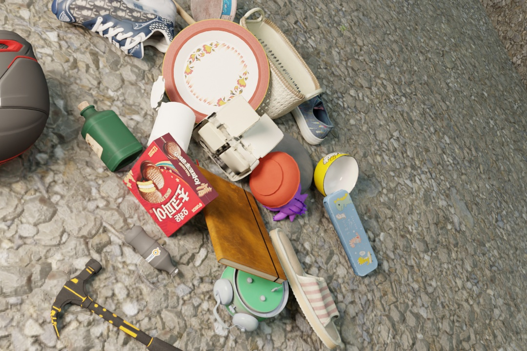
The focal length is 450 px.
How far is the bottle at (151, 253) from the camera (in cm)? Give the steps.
Edges: (129, 230), (176, 274)
Physical size across the line of sight ~ 11.1 cm
Apparent size = sqrt((176 - 129)**2 + (274 - 230)**2) = 64 px
Distance = focal length * physical size / apparent size = 450 * 11.1 / 64 = 78.0 cm
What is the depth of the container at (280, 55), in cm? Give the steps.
Edges: (243, 16), (297, 106)
Physical size across the line of sight ~ 25.3 cm
Apparent size = sqrt((297 - 243)**2 + (106 - 16)**2) = 105 px
Distance = focal length * physical size / apparent size = 450 * 25.3 / 105 = 108.4 cm
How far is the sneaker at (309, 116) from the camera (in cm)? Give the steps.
Edges: (302, 102), (321, 142)
Physical size across the line of sight ~ 11.6 cm
Apparent size = sqrt((321 - 302)**2 + (142 - 102)**2) = 44 px
Distance = focal length * physical size / apparent size = 450 * 11.6 / 44 = 118.6 cm
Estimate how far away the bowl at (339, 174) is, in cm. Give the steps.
Edges: (313, 174), (358, 174)
Physical size across the line of sight ~ 11.0 cm
Apparent size = 358 - 313 = 45 px
Distance = focal length * physical size / apparent size = 450 * 11.0 / 45 = 110.0 cm
